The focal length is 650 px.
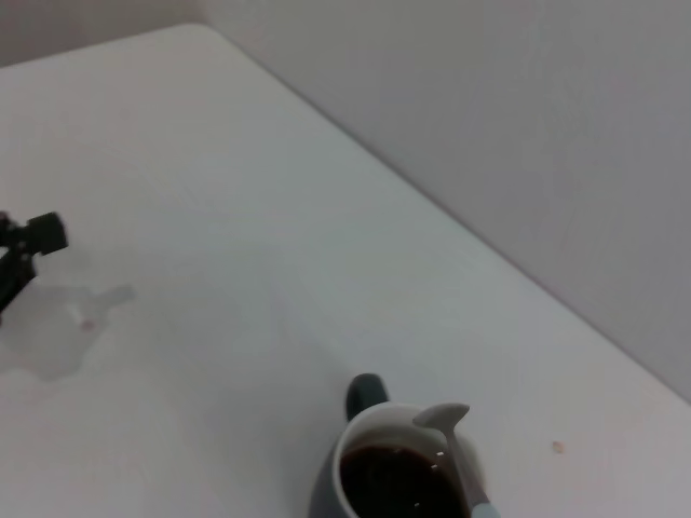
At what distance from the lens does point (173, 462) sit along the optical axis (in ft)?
1.311

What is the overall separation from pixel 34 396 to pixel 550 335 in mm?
372

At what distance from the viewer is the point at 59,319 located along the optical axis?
45.7 cm

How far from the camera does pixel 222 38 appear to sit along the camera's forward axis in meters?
0.753

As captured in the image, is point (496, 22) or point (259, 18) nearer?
point (496, 22)

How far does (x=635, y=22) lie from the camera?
1.265 ft

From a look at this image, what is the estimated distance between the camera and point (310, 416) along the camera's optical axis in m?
0.436

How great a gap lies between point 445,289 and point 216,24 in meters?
0.440

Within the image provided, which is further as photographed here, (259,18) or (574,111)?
(259,18)

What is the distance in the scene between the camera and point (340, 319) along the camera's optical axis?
496 millimetres

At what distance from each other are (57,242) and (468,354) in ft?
0.959

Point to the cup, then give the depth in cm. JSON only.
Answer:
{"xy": [395, 472], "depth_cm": 36.8}

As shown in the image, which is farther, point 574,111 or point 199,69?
point 199,69

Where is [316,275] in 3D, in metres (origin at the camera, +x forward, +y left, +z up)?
(0.522, 0.029, -0.012)

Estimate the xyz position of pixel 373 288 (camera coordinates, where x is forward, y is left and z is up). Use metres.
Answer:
(0.523, -0.016, -0.023)

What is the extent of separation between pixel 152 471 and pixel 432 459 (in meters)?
0.167

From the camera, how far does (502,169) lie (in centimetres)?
52.8

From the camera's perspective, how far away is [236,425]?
42.2cm
